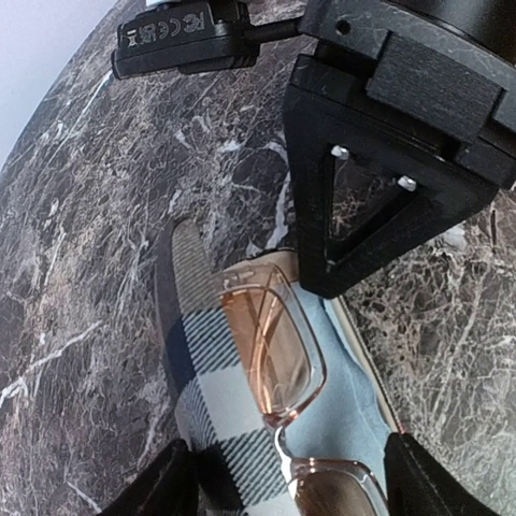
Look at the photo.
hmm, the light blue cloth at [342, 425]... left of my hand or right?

right

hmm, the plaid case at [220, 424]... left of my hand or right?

left

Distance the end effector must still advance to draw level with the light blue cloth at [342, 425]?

about 2.2 cm

